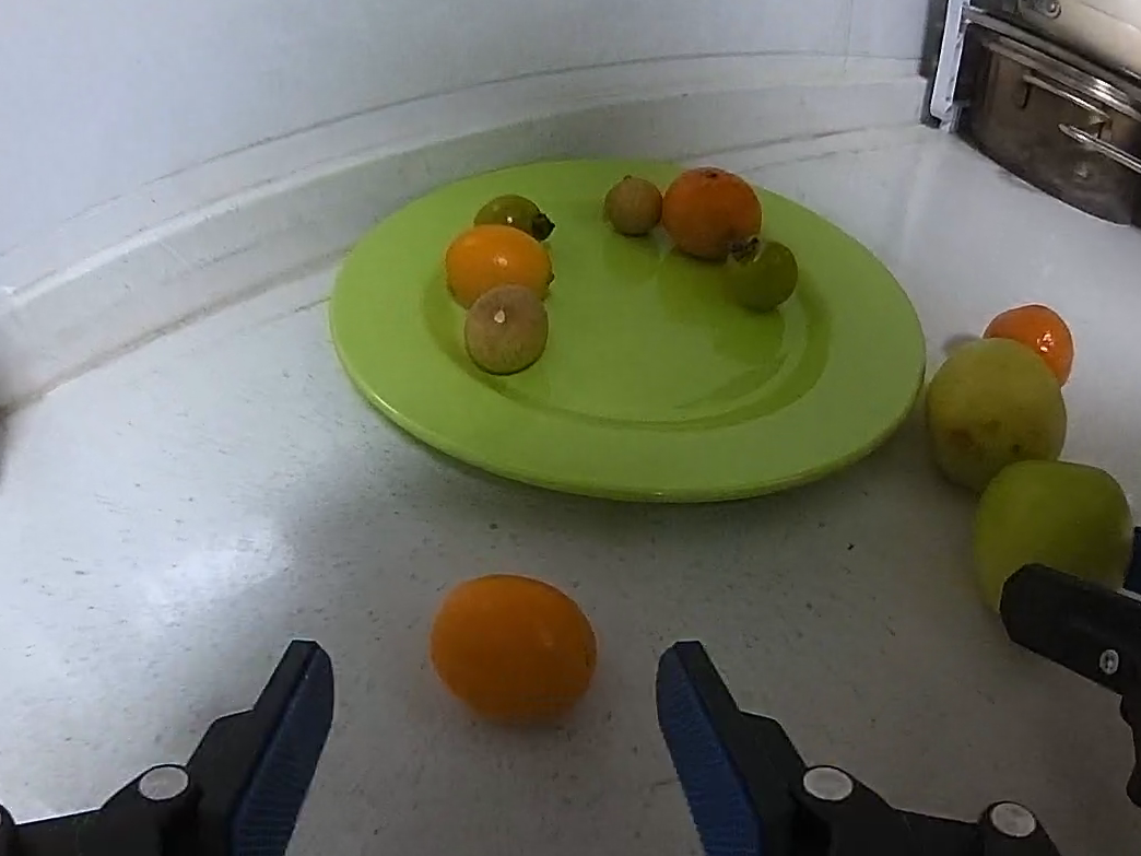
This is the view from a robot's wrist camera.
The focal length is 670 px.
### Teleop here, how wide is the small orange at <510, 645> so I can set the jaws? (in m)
0.035

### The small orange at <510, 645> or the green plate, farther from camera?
green plate

